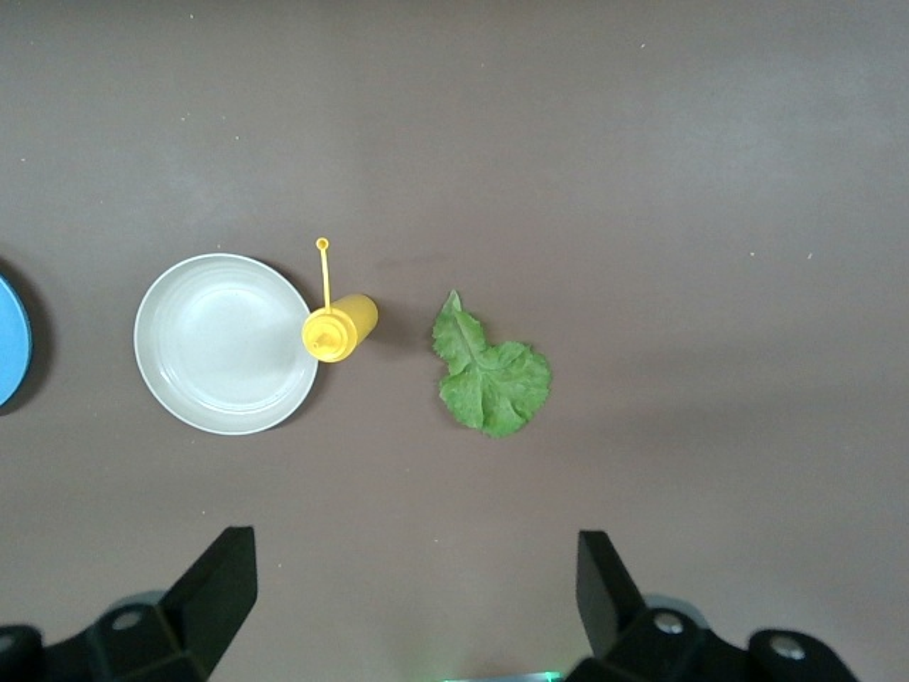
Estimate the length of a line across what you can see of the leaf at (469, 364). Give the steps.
True size ≈ 14.1 cm
Edge pixels: (433, 338), (534, 412)
Size in the image = √((534 − 433)² + (412 − 338)²) = 125 px
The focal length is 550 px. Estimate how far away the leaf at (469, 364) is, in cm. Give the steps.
Depth = focal length × true size ÷ size in the image = 550 × 14.1 ÷ 125 = 62.0 cm
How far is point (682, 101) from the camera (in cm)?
56.6
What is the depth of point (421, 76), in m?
0.560
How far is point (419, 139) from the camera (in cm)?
57.1
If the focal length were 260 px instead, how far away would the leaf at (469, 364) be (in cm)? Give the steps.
Depth = focal length × true size ÷ size in the image = 260 × 14.1 ÷ 125 = 29.3 cm
